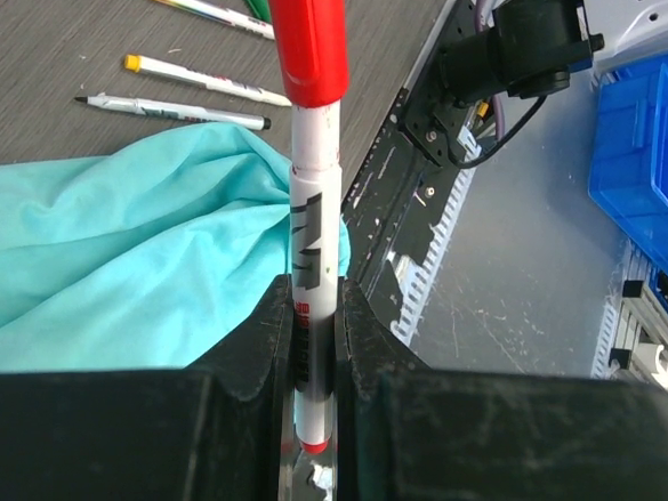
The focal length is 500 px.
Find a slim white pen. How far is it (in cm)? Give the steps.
Position in the image: (151, 107)
Edge pixels: (76, 97), (270, 125)
Size in the image = √((270 - 76)² + (125 - 97)²) = 196 px
True size ≈ 13.2 cm
Depth = focal length · true size / size in the image = 500 · 13.2 / 196 = 33.7 cm
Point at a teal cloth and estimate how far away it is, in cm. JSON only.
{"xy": [80, 264], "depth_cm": 28.3}
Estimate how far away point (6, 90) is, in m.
0.275
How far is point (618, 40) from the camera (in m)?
0.380
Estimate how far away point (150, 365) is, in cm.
26.8
